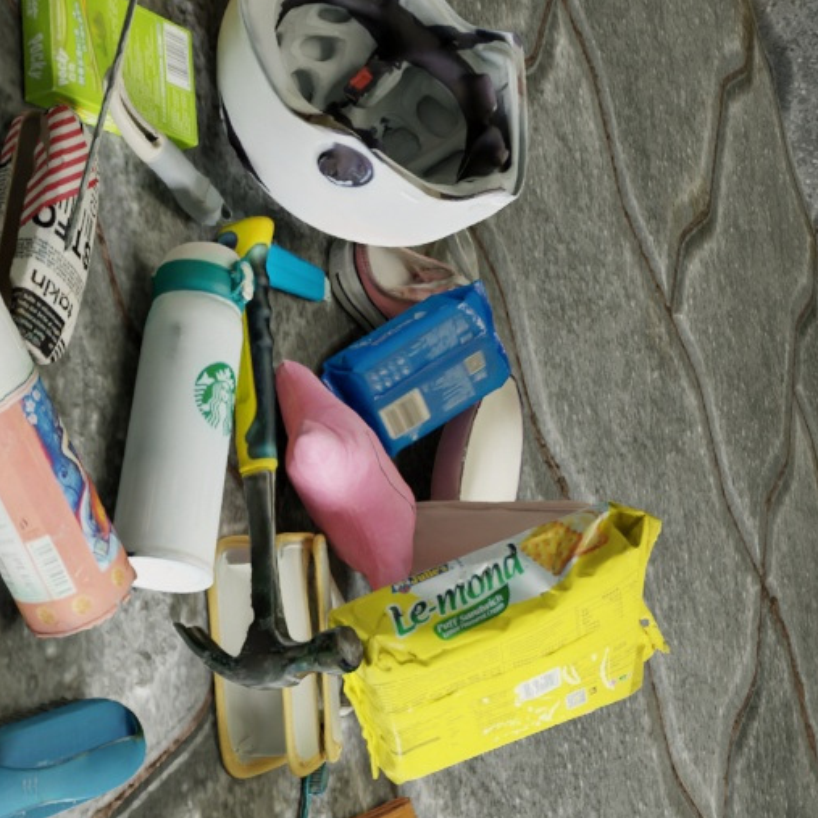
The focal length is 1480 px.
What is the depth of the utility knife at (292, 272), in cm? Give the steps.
Opposite edges: (266, 266), (327, 286)
True size across the view ~ 4.9 cm
Apparent size = sqrt((327 - 266)**2 + (286 - 266)**2) = 64 px
Depth = focal length * true size / apparent size = 1480 * 4.9 / 64 = 113.3 cm
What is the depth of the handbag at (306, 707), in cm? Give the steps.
Opposite edges: (285, 533), (297, 777)
True size across the view ~ 17.3 cm
Apparent size = sqrt((297 - 285)**2 + (777 - 533)**2) = 244 px
Depth = focal length * true size / apparent size = 1480 * 17.3 / 244 = 104.9 cm
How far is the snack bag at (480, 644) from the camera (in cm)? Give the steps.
Opposite edges: (342, 679), (650, 556)
True size across the view ~ 23.2 cm
Apparent size = sqrt((650 - 342)**2 + (679 - 556)**2) = 332 px
Depth = focal length * true size / apparent size = 1480 * 23.2 / 332 = 103.4 cm
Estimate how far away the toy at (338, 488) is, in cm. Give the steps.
Opposite edges: (278, 363), (407, 578)
True size across the view ~ 18.6 cm
Apparent size = sqrt((407 - 278)**2 + (578 - 363)**2) = 251 px
Depth = focal length * true size / apparent size = 1480 * 18.6 / 251 = 109.7 cm
